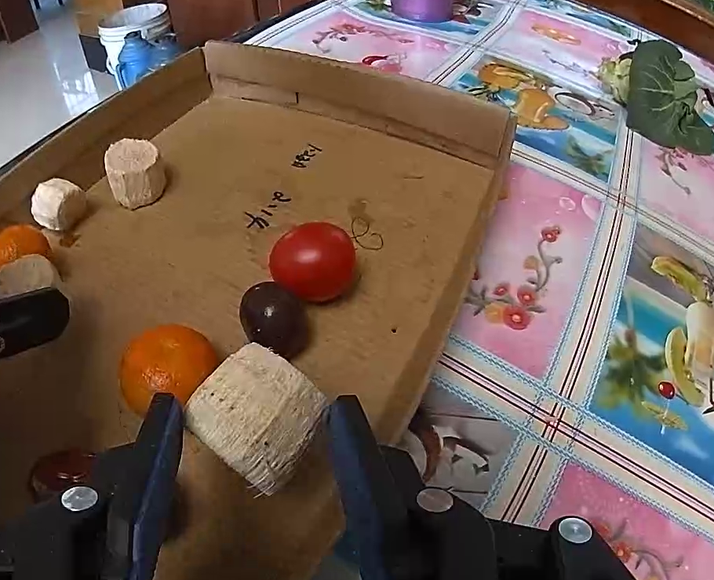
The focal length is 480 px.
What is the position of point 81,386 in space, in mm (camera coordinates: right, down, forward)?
(-100, 37, 155)

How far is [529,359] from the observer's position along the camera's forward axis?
182 mm

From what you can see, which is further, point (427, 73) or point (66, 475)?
point (427, 73)

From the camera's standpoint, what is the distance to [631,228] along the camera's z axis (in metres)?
0.234

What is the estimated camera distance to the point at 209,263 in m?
0.197

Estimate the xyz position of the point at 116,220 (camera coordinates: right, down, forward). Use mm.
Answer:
(-116, -34, 213)

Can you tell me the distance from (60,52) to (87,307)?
2.978 m

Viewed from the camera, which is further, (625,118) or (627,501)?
(625,118)

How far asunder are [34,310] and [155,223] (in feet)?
0.296

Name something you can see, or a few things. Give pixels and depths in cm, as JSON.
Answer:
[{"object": "pale ribbed cylinder", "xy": [259, 417], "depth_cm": 11.2}]

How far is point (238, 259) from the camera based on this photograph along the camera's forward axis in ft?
0.654

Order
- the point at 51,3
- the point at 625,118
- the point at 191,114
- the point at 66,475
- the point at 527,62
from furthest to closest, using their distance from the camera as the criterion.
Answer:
the point at 51,3
the point at 527,62
the point at 625,118
the point at 191,114
the point at 66,475

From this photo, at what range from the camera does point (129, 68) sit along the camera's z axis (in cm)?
140.0

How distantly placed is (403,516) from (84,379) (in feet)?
0.443

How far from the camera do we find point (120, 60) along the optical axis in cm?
139.5

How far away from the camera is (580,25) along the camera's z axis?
0.423m

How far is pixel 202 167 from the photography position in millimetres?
241

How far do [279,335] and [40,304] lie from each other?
0.082 m
